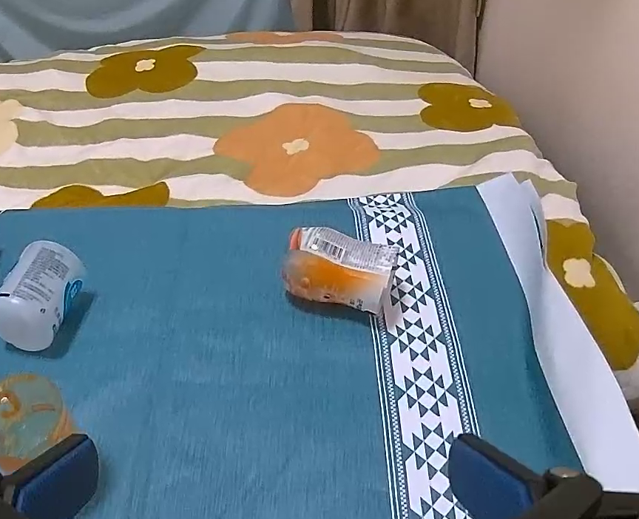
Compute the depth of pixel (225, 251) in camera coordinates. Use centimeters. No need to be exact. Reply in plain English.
The range from the camera to pixel (225, 251) is 50 cm.

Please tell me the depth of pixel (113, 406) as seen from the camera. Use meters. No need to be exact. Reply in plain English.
In camera coordinates, pixel (113, 406) has a depth of 0.37 m.

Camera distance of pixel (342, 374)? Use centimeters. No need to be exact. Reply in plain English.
Along the camera's viewing axis, pixel (342, 374) is 40 cm out.

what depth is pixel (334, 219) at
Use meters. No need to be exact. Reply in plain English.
From where the picture was taken, pixel (334, 219) is about 0.54 m away.

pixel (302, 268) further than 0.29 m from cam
yes

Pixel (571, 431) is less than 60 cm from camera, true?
yes

